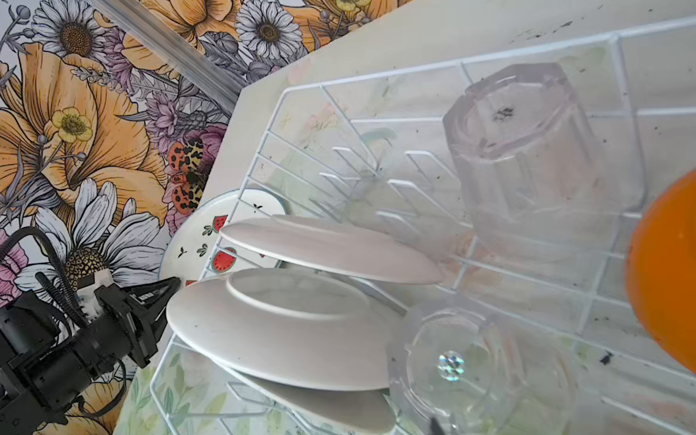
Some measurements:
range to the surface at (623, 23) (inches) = 14.4
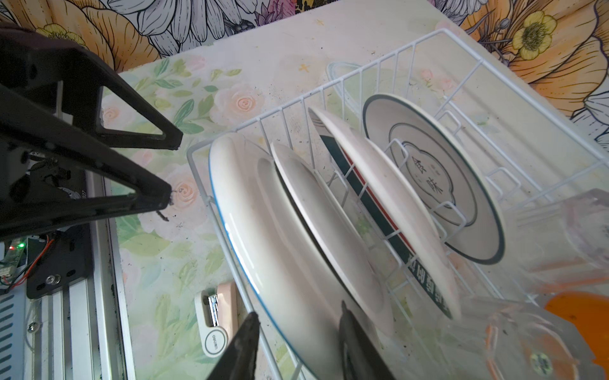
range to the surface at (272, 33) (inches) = 17.6
